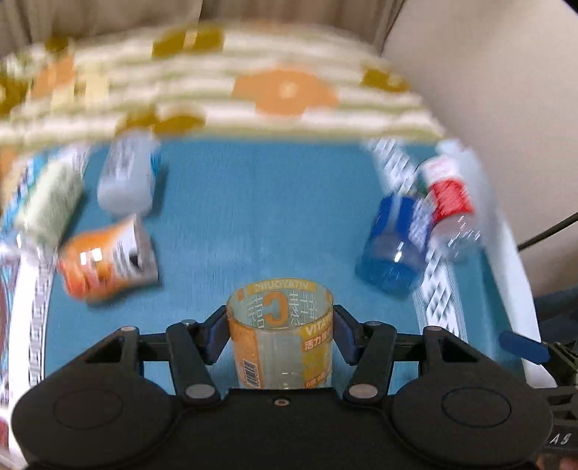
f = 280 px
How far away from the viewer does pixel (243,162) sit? 32.0 centimetres
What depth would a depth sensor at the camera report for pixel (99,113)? 59.0 centimetres
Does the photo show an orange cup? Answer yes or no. yes
